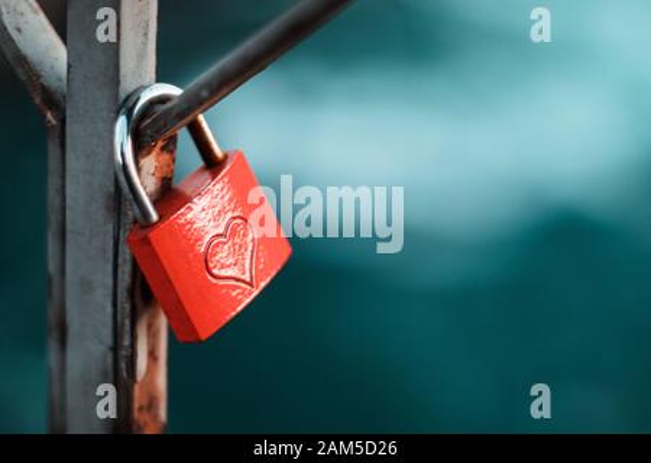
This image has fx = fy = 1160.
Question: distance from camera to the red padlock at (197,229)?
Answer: That's 0.272m.

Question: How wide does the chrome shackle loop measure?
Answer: roughly 0.025m

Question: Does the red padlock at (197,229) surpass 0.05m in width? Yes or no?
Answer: No

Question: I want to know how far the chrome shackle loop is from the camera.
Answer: 0.257m from the camera.

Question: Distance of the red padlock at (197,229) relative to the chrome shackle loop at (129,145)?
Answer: About 0.027m.

